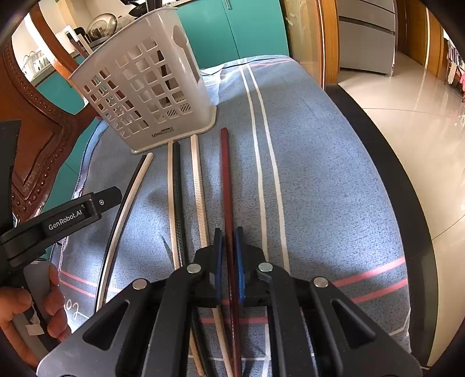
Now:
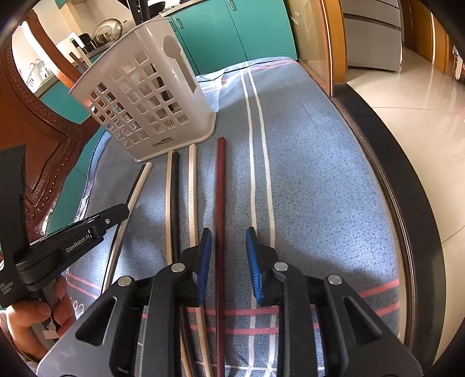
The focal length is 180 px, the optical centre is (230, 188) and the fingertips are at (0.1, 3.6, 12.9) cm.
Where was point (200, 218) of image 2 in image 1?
[206, 206]
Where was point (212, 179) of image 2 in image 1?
[216, 167]
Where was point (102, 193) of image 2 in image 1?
[96, 185]
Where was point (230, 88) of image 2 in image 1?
[229, 82]
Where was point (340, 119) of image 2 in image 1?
[340, 114]
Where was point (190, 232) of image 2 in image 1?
[196, 221]
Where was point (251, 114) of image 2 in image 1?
[253, 107]
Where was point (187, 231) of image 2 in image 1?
[192, 220]
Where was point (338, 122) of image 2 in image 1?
[338, 116]
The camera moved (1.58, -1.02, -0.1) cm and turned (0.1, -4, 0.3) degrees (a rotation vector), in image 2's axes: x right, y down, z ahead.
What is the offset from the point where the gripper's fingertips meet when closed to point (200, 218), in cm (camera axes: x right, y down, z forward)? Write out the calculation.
In image 1: (206, 206)
Lens distortion: small
With the camera's turn undone = (206, 206) rotated by (-0.1, 4, -0.3) degrees = (219, 206)
Parallax in x = 219 - 200 = 19 px
Pixels from centre = 219 - 230 = -11 px
Depth = (focal length * move right - pixels from centre * move ahead) / parallax = (180 * 1.58 - (-11) * (-0.1)) / 19 = (284.4 - 1.1) / 19 = 283.3 / 19 = 14.9 cm
Right of the camera = (x - centre x) * depth / focal length = (200 - 230) * 14.9 / 180 = -2.5 cm
Down from the camera = (y - centre y) * depth / focal length = (218 - 188) * 14.9 / 180 = 2.5 cm
Offset = (right, down, depth) - fingertips = (-2.5, 2.5, 14.9) - (0.1, 3.6, 12.9) = (-2.6, -1.1, 2.0) cm
Would closing now pinch that exact spot? no
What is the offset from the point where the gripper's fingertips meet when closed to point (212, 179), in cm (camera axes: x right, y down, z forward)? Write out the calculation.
In image 1: (216, 167)
Lens distortion: small
With the camera's turn undone = (216, 167) rotated by (-0.1, 4, -0.3) degrees = (228, 167)
Parallax in x = 228 - 212 = 16 px
Pixels from centre = 228 - 230 = -2 px
Depth = (focal length * move right - pixels from centre * move ahead) / parallax = (180 * 1.58 - (-2) * (-0.1)) / 16 = (284.4 - 0.2) / 16 = 284.2 / 16 = 17.8 cm
Right of the camera = (x - centre x) * depth / focal length = (212 - 230) * 17.8 / 180 = -1.8 cm
Down from the camera = (y - centre y) * depth / focal length = (179 - 188) * 17.8 / 180 = -0.9 cm
Offset = (right, down, depth) - fingertips = (-1.8, -0.9, 17.8) - (0.1, 3.6, 12.9) = (-1.9, -4.5, 4.9) cm
Would closing now pinch that exact spot? no
